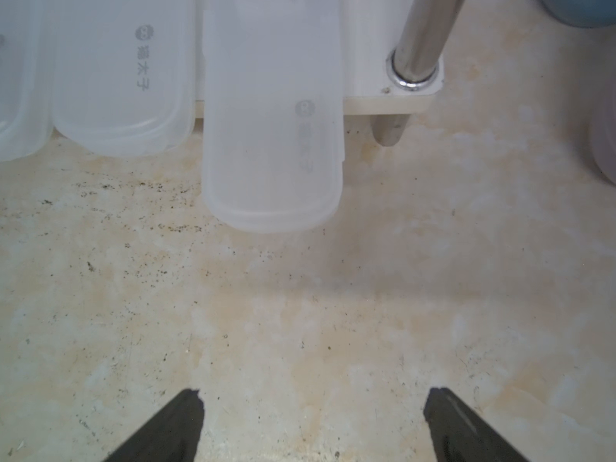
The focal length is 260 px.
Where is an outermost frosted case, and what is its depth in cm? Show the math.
Position in the image: (272, 170)
Opposite edges: (204, 115), (342, 115)
Apparent span = 342 − 204 = 138 px
Physical span ≈ 7.5 cm
Distance from the camera = focal length × physical span ÷ apparent span = 260 × 7.5 ÷ 138 = 14.1 cm
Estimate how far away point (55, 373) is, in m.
0.201
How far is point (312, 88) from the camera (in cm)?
14.4
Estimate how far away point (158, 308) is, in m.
0.205
